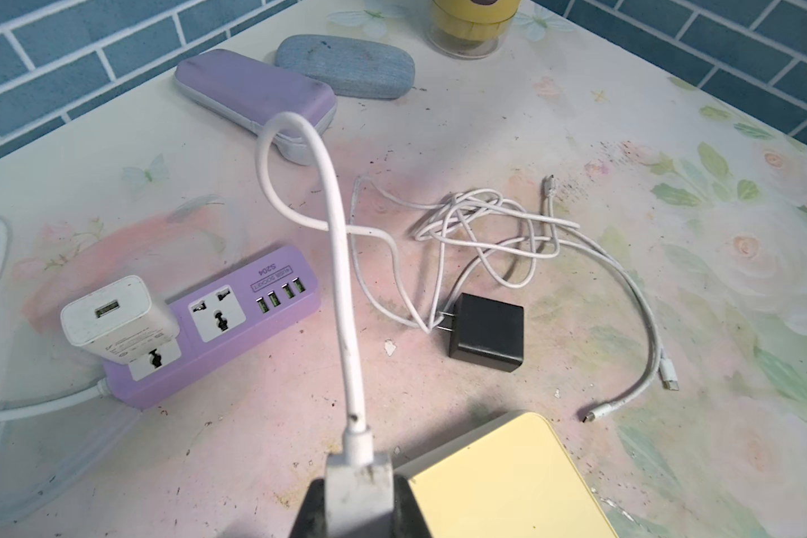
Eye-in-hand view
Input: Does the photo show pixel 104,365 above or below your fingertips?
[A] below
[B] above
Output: B
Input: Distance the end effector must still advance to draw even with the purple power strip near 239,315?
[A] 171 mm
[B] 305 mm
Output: A
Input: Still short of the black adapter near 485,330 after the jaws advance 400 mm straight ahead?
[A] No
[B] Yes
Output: A
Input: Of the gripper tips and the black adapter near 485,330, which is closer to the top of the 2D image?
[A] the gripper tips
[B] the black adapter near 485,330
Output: B
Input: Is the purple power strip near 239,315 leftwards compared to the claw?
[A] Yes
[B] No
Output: A
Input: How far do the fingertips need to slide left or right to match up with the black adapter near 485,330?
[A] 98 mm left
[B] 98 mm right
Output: B
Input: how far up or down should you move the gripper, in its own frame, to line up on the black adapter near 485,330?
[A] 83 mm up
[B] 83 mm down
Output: B
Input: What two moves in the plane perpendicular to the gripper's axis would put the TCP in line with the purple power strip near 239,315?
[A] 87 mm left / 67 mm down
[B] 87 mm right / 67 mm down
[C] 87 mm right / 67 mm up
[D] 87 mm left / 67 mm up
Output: A
